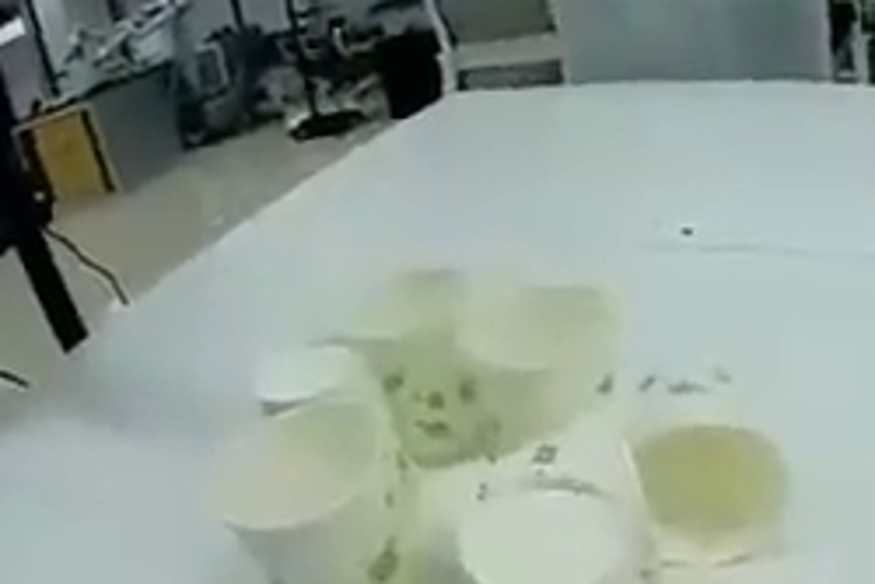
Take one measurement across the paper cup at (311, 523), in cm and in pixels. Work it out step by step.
Actual size: about 6.6 cm
Opposite edges: (229, 526), (404, 520)
Size in the image = sqrt((404 - 229)^2 + (526 - 520)^2) = 175 px
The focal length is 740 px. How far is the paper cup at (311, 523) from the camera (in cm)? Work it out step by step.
Depth = focal length * actual size / size in the image = 740 * 6.6 / 175 = 27.9 cm
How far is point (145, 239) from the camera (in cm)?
333.3
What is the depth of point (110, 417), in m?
0.505
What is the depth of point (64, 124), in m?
4.027
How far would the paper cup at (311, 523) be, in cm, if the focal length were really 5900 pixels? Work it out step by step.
Depth = focal length * actual size / size in the image = 5900 * 6.6 / 175 = 222.5 cm
